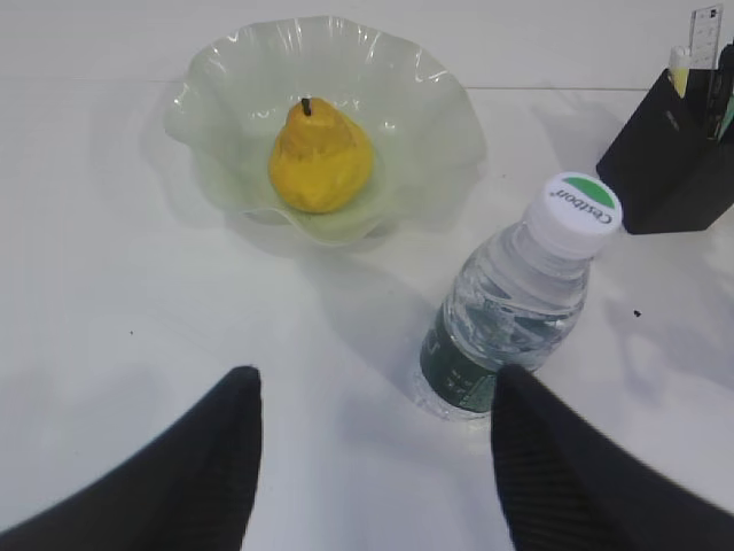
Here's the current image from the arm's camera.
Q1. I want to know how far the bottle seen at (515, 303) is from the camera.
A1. Approximately 24.3 cm

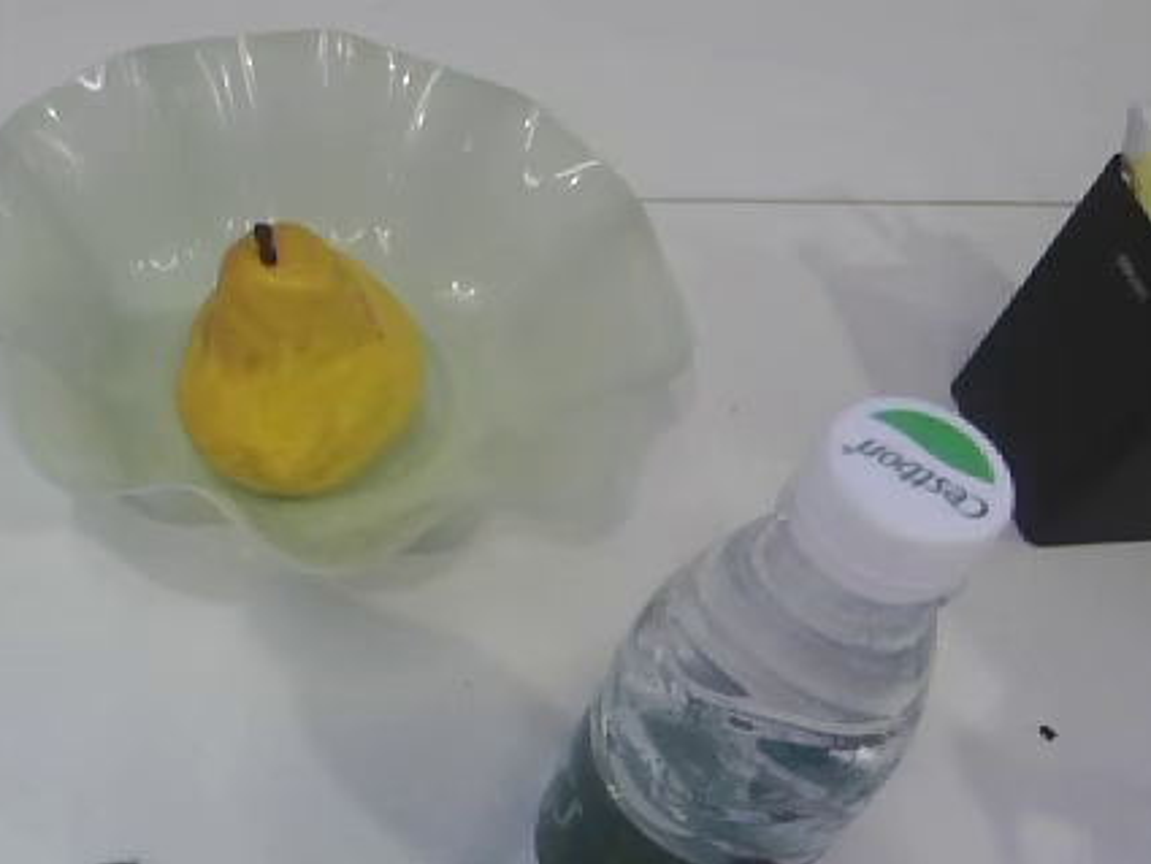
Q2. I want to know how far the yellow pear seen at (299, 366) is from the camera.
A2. Approximately 36.1 cm

